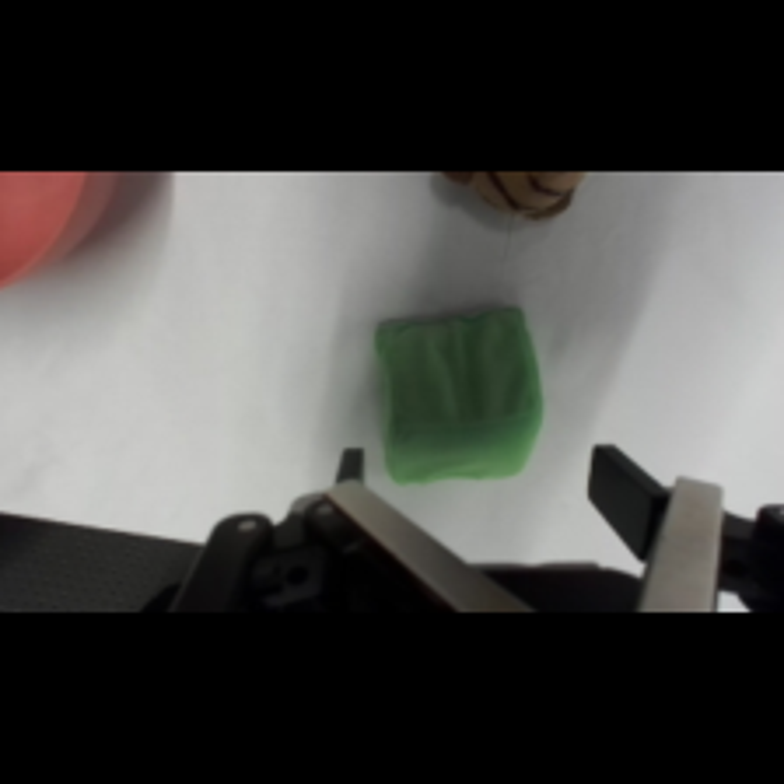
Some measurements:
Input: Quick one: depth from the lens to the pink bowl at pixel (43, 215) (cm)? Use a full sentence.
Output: The pink bowl at pixel (43, 215) sits 20.2 cm from the camera.
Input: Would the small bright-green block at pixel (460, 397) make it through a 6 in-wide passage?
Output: Yes.
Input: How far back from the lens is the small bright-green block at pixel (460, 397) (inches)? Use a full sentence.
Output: The small bright-green block at pixel (460, 397) has a depth from the camera of 8.5 in.
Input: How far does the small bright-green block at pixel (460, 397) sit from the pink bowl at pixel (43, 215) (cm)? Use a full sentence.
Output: Taking depth into account, the pink bowl at pixel (43, 215) and the small bright-green block at pixel (460, 397) are 21.9 cm apart.
